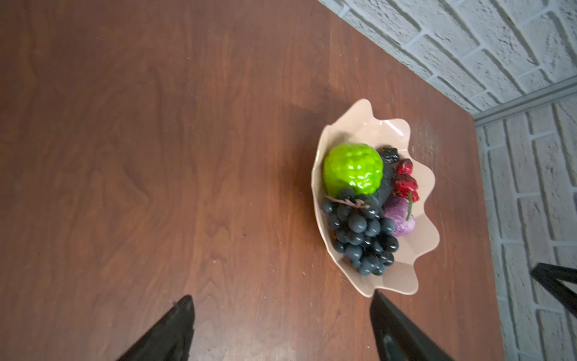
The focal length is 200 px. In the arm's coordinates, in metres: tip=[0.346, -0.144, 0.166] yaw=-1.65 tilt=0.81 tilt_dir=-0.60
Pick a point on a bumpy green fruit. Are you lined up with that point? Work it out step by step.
Bumpy green fruit: at (353, 162)
Going straight down, the gripper lands at: (219, 263)
Error right in the picture ≈ 0.136 m
Error up in the picture ≈ 0.107 m
Picture right, in the arm's axes = (cos(yaw), sin(yaw)) = (cos(-1.65), sin(-1.65)) = (-0.079, -0.997)
Picture up, in the arm's axes = (-sin(yaw), cos(yaw)) = (0.997, -0.079)
Move = error right × picture right + error up × picture up = 0.136 × (-0.079, -0.997) + 0.107 × (0.997, -0.079) = (0.096, -0.144) m
New position = tip + move = (0.346, -0.144) + (0.096, -0.144) = (0.442, -0.288) m
Distance to move = √(0.096² + (-0.144)²) = 0.173 m
Lined up (within 0.02 m)? 0.173 ≥ 0.02, so no
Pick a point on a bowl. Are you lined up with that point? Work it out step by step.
Bowl: at (357, 127)
Going straight down, the gripper lands at: (219, 263)
Error right in the picture ≈ 0.185 m
Error up in the picture ≈ 0.176 m
Picture right, in the arm's axes = (cos(yaw), sin(yaw)) = (cos(-1.65), sin(-1.65)) = (-0.079, -0.997)
Picture up, in the arm's axes = (-sin(yaw), cos(yaw)) = (0.997, -0.079)
Move = error right × picture right + error up × picture up = 0.185 × (-0.079, -0.997) + 0.176 × (0.997, -0.079) = (0.161, -0.198) m
New position = tip + move = (0.346, -0.144) + (0.161, -0.198) = (0.507, -0.342) m
Distance to move = √(0.161² + (-0.198)²) = 0.255 m
Lined up (within 0.02 m)? 0.255 ≥ 0.02, so no
